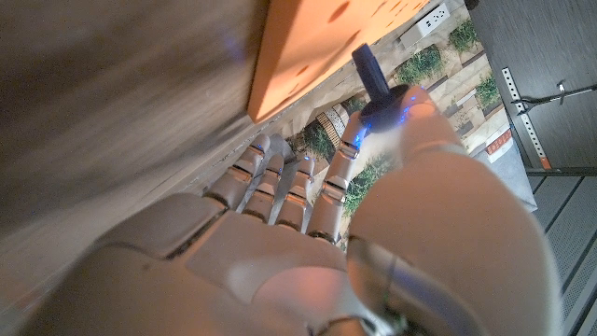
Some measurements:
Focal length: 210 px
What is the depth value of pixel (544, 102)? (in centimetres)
about 161 cm
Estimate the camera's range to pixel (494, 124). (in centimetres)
about 83 cm
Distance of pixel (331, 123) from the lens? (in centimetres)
about 62 cm
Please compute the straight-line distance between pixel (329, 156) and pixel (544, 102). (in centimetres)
about 211 cm
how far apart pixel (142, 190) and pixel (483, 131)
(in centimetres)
about 107 cm
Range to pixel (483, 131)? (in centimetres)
about 81 cm
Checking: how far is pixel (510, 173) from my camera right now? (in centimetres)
about 88 cm
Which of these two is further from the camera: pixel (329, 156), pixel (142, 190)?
pixel (329, 156)
